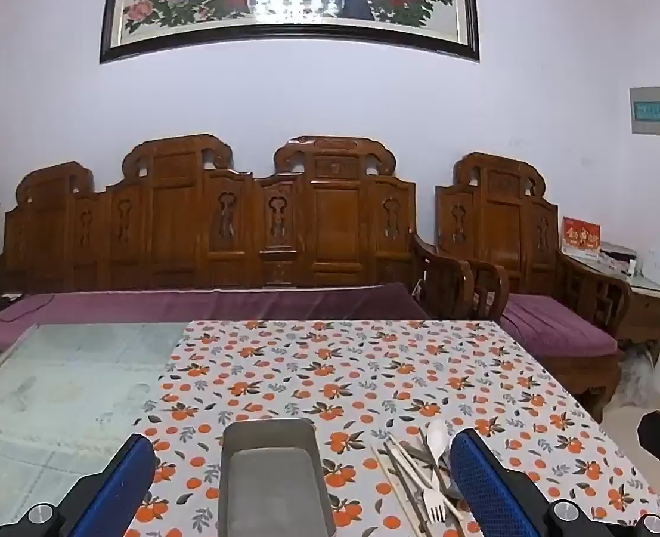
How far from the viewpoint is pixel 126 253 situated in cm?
147.4

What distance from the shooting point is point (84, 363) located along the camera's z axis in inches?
26.16

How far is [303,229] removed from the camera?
5.065 feet

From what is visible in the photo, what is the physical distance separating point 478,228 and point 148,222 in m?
1.489

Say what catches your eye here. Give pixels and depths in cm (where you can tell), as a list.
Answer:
- glass-topped table (65, 380)
- empty metal tray (274, 499): 38.1 cm

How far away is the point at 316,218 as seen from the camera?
5.084 ft

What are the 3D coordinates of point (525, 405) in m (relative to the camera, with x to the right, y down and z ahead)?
(0.378, 0.242, 0.591)

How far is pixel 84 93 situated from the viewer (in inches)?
54.01

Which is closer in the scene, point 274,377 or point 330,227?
point 274,377

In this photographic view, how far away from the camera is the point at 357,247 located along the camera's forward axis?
1.561 metres

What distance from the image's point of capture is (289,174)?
1.538 meters

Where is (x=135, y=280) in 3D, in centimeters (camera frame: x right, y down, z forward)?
(-86.5, 2.6, 147.6)

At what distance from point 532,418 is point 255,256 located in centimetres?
122.7

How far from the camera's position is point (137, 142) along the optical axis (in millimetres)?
1468

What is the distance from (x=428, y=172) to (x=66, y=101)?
1811mm

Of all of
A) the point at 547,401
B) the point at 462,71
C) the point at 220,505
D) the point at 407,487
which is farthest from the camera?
the point at 462,71

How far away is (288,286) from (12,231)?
1530mm

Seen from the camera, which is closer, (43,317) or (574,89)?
(43,317)
